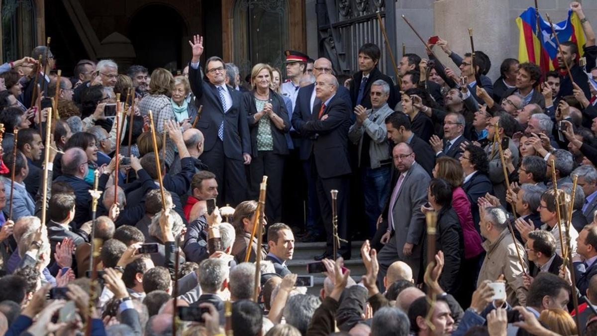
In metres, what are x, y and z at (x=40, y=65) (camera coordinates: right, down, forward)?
(-2.61, -1.04, 12.85)

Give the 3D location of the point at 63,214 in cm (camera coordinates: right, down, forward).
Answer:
(-176, 35, 952)

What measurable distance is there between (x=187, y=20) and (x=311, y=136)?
32.5ft

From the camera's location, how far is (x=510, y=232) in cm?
993

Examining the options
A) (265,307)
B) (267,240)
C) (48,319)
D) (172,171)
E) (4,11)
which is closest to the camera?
(48,319)

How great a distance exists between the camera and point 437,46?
14.3m

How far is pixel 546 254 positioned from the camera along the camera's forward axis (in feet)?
30.1

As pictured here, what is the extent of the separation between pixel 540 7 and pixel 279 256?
6320 mm

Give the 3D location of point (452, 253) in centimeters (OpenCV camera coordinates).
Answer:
(127, 70, 1049)

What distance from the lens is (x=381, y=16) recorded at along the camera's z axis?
14617 millimetres

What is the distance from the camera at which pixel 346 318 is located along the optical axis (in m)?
7.39

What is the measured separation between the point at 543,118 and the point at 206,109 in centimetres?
323

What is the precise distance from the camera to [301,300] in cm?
735

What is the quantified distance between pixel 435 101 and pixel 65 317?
23.8 ft

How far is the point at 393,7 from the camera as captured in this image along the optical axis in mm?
14406

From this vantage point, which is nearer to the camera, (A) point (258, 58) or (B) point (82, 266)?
(B) point (82, 266)

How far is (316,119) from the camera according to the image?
485 inches

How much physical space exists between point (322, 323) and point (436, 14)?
8.05m

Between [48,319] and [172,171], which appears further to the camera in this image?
[172,171]

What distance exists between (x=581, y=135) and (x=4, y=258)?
525 centimetres

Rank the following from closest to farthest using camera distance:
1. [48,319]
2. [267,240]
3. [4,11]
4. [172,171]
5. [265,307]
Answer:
[48,319] → [265,307] → [267,240] → [172,171] → [4,11]

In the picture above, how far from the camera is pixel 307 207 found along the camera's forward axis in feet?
42.7
